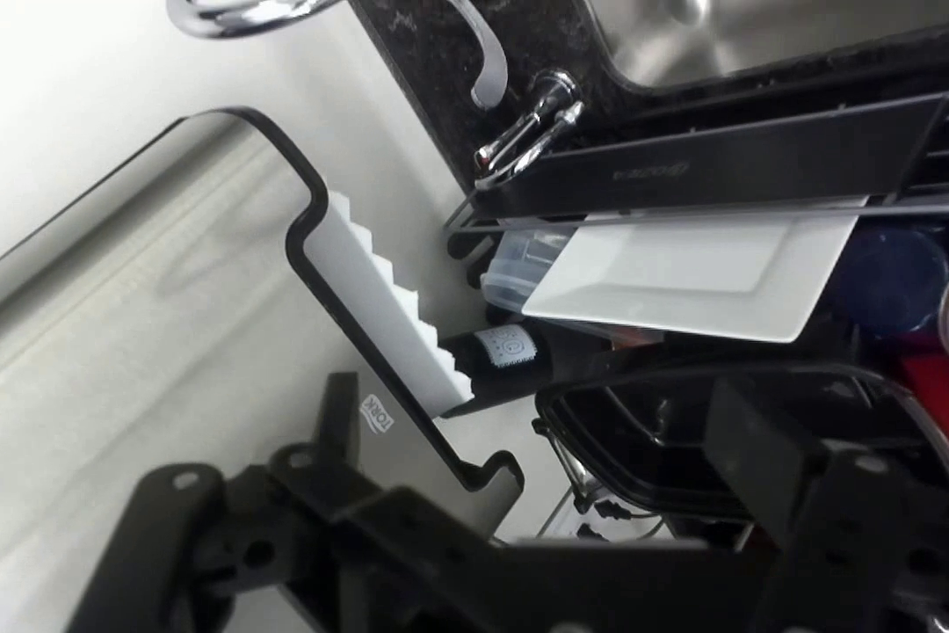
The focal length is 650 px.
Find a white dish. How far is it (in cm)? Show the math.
Position in the image: (717, 275)
Edges: (541, 281), (827, 278)
Span in pixels = √((827 − 541)² + (281 − 278)²) = 286 px
Physical span ≈ 18.2 cm
Depth = focal length × physical span ÷ span in pixels = 650 × 18.2 ÷ 286 = 41.4 cm
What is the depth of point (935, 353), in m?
0.341
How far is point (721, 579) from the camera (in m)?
0.089
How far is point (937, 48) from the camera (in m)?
0.390
